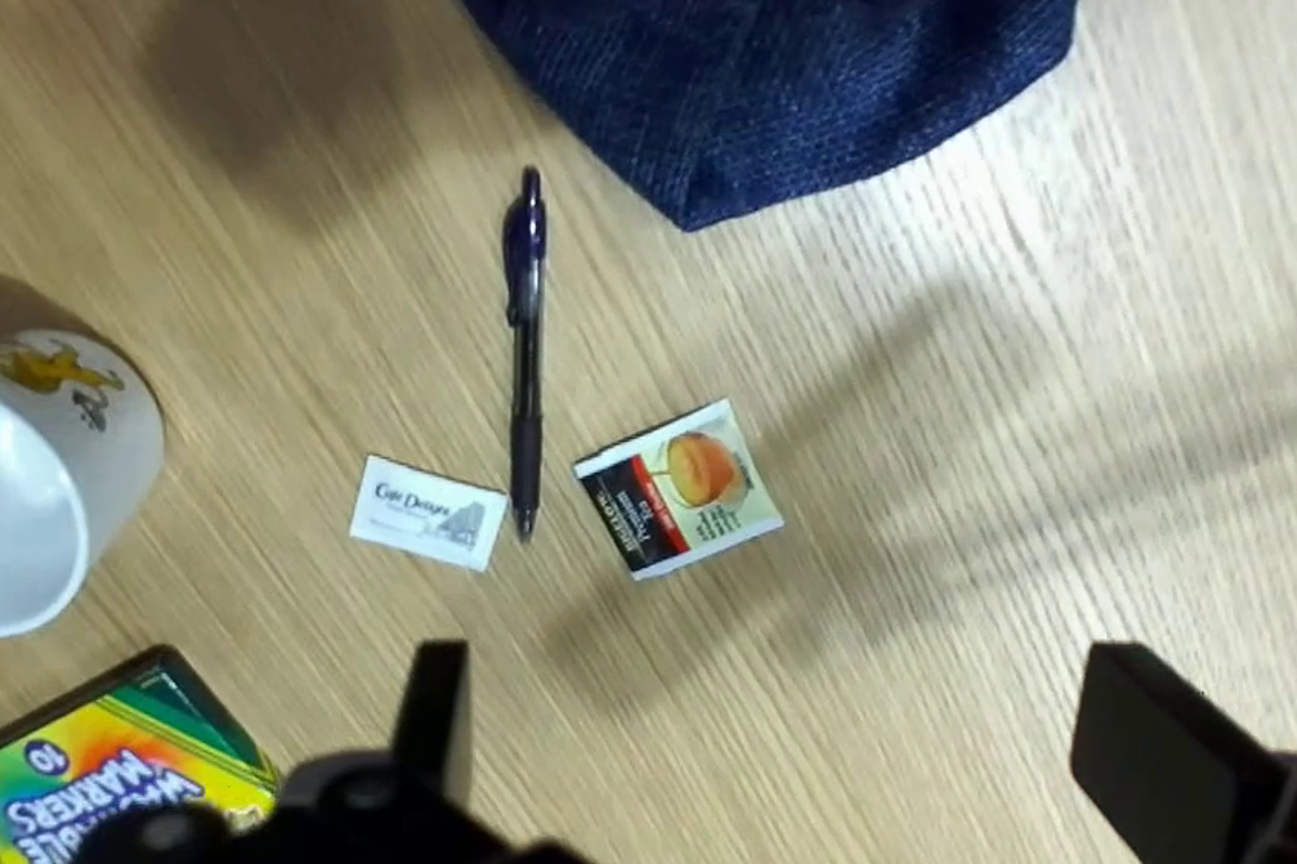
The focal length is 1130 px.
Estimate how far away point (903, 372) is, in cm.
40.7
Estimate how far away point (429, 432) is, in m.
0.436
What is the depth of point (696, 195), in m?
0.372
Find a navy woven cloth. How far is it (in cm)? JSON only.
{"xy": [743, 102], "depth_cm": 36.9}
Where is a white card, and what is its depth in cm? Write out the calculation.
Pixel: (430, 516)
Endpoints: (358, 494), (496, 535)
Size in pixels = √((496 - 358)² + (535 - 494)²) = 144 px
Physical size ≈ 5.8 cm
Distance = focal length · physical size / size in pixels = 1130 · 5.8 / 144 = 45.5 cm
